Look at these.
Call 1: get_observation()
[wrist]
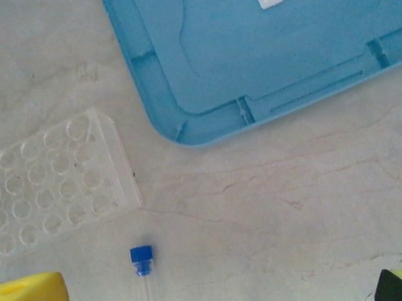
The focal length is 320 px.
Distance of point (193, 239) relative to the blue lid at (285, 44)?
16.2 centimeters

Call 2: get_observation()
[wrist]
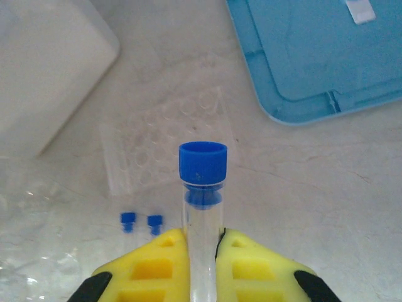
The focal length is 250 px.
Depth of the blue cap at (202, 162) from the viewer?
7.3 centimeters

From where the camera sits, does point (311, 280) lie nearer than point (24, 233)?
yes

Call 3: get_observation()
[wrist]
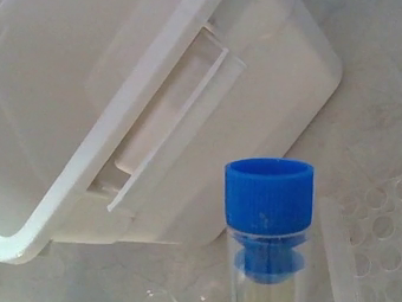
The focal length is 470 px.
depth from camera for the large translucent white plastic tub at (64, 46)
52.1 centimeters

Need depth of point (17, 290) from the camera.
53.7 centimeters

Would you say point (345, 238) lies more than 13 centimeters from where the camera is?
yes

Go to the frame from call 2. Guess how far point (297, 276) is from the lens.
6.0 centimeters

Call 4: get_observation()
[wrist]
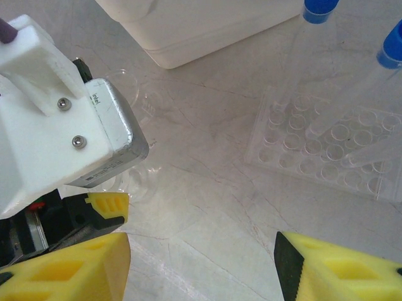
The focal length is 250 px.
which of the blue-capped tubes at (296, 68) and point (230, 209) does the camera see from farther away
point (230, 209)

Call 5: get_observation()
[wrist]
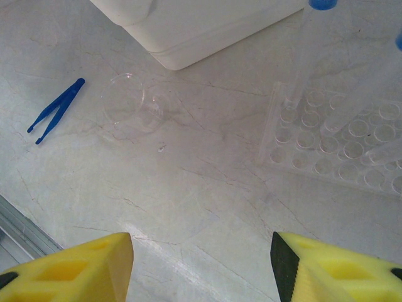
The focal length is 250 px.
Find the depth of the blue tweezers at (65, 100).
32.9 centimeters

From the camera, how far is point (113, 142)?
30.3 centimeters

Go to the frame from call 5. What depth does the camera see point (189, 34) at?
23.9 centimeters

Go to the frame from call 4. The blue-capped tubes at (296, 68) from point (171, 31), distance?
12.5 centimeters

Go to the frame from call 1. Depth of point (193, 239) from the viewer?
23.5 centimeters

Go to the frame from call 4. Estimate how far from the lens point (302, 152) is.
25.3 centimeters

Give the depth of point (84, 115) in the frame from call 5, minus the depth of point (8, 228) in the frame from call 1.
9.1 centimeters

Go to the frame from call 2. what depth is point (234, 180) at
25.3 centimeters

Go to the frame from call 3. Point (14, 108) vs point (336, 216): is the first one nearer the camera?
no

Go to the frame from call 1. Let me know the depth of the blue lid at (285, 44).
24.2 centimeters

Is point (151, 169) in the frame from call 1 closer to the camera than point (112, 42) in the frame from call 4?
yes

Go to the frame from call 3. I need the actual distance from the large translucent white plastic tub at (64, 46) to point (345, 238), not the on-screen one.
36.5 centimeters

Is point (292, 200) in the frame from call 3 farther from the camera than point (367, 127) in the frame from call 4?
no

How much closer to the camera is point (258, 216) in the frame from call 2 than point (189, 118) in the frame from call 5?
3.7 centimeters

